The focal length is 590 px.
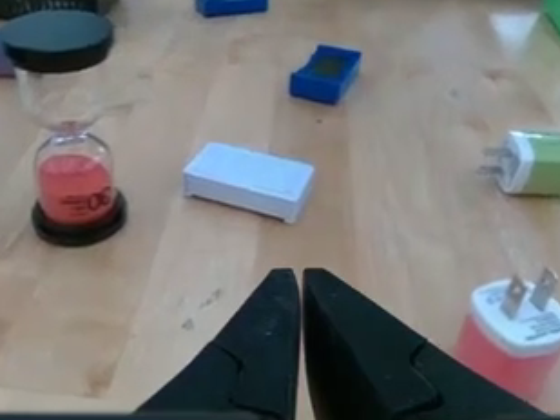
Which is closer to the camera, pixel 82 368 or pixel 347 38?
pixel 82 368

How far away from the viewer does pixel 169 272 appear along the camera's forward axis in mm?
261

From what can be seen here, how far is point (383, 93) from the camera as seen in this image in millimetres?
417

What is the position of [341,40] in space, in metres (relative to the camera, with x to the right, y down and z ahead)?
(0.051, -0.142, 0.492)

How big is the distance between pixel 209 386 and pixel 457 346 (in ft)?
0.622

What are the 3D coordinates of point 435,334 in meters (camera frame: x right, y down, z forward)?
(0.063, 0.050, 0.245)

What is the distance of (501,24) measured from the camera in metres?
0.543

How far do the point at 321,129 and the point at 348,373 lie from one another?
0.304m

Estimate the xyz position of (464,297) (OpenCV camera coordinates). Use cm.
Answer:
(8.0, 3.8, 26.2)

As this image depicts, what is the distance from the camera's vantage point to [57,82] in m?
0.224

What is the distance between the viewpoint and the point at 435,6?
57.8cm

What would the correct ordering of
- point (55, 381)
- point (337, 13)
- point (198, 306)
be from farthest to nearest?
point (337, 13)
point (198, 306)
point (55, 381)

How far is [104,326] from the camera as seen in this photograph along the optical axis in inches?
9.18

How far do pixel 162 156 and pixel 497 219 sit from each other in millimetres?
184

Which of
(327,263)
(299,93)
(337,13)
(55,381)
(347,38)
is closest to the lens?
(55,381)

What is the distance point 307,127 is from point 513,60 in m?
0.212

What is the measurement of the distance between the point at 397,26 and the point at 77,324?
0.406 m

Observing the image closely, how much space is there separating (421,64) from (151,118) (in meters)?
0.221

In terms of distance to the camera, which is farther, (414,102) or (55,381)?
(414,102)

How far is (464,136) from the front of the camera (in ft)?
1.234

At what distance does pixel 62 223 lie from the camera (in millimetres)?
268

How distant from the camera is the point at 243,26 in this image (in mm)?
507

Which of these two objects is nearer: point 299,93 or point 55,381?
point 55,381
